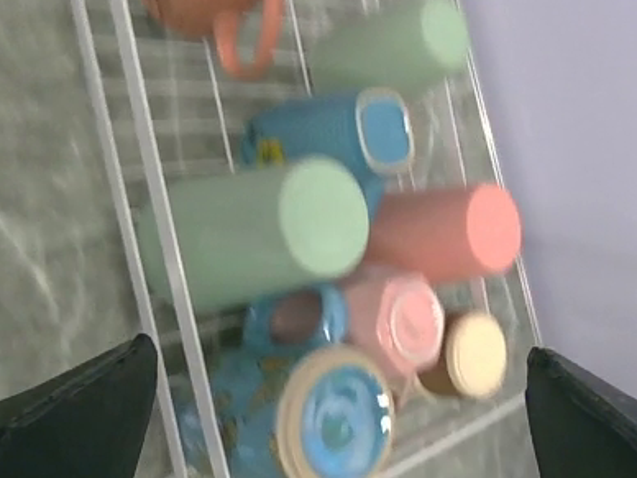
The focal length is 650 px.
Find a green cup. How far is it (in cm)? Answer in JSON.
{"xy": [274, 229], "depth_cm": 31.2}
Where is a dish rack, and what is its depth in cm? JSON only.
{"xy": [168, 112], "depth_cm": 46.3}
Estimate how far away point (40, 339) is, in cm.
39.1
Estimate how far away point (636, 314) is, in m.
0.747
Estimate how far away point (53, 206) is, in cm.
40.2
